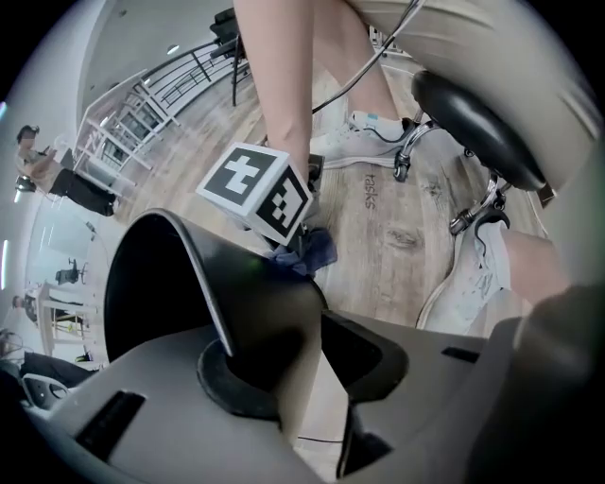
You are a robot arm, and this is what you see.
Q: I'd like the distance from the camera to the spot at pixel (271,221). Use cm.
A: Along the camera's viewing axis, the spot at pixel (271,221) is 11.8 centimetres out.
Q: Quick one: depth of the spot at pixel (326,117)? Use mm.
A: Along the camera's viewing axis, the spot at pixel (326,117) is 443 millimetres out.
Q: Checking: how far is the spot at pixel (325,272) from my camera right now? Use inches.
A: Along the camera's viewing axis, the spot at pixel (325,272) is 11.1 inches out.
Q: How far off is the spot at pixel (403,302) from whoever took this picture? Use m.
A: In this image, the depth of the spot at pixel (403,302) is roughly 0.230 metres.
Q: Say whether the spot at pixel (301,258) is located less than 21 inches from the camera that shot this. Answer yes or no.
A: Yes
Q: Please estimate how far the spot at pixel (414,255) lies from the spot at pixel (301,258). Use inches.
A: The distance separating the spot at pixel (414,255) and the spot at pixel (301,258) is roughly 9.1 inches.
